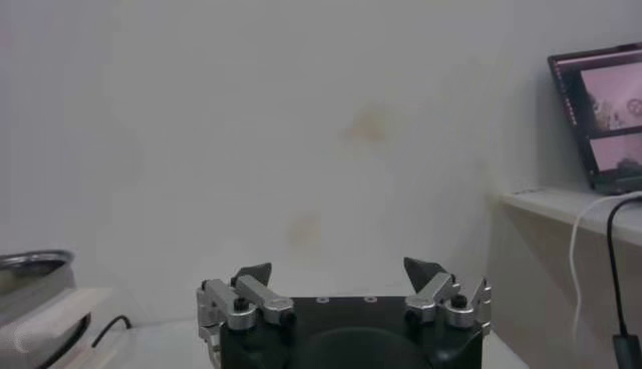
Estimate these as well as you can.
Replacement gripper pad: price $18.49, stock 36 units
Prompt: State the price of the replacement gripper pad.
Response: $18.49

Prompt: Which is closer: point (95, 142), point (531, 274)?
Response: point (95, 142)

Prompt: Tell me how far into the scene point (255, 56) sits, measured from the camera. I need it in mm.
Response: 587

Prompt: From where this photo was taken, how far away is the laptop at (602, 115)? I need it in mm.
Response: 584

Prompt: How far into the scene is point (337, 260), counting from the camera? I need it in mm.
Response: 652

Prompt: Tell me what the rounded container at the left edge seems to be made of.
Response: Its rim and side look like shiny metal.

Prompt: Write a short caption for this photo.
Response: Robot gripper facing a stained wall

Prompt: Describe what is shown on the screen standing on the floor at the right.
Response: The screen is on a shelf, not the floor, and it shows pinkish image panels.

